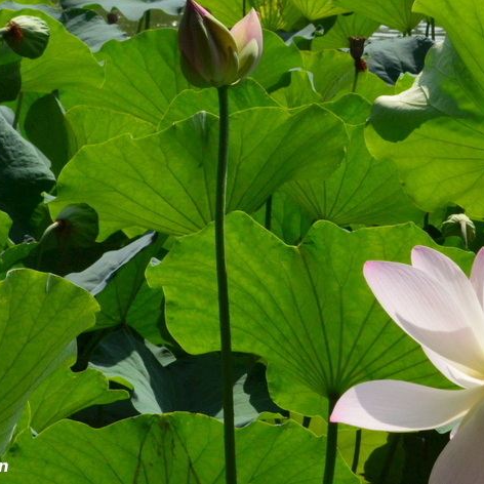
How wide is the lotus bud at pixel [218, 47] where the fingers would close on it in millimetres? Roughly is fine. Digits only. -> 63
How far is the lotus bud at pixel [218, 47] from where the picture was taken in millimetres? Roughly is fine. Digits only. -> 1131
